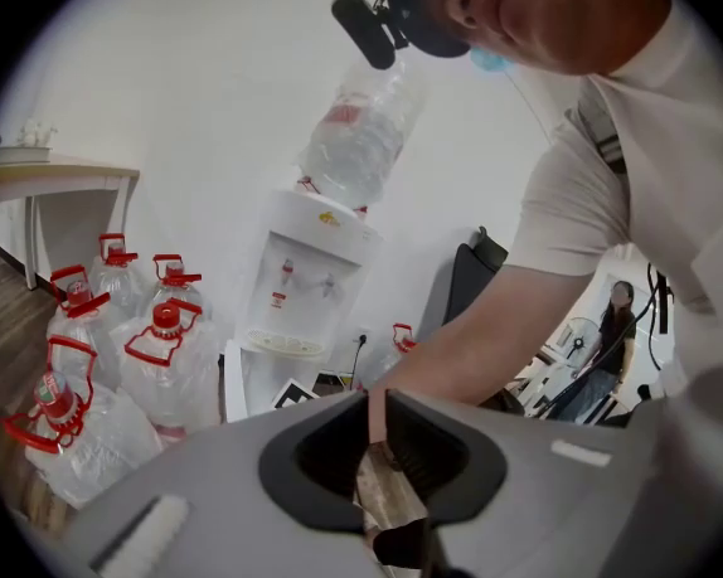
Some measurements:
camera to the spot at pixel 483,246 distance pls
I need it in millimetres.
848 mm

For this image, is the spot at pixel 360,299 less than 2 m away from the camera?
yes

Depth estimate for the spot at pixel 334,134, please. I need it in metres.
0.409 m

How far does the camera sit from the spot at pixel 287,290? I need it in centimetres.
50.1 cm

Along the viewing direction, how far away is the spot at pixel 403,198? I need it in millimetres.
765 mm

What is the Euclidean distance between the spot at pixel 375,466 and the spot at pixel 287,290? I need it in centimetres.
79.9 cm

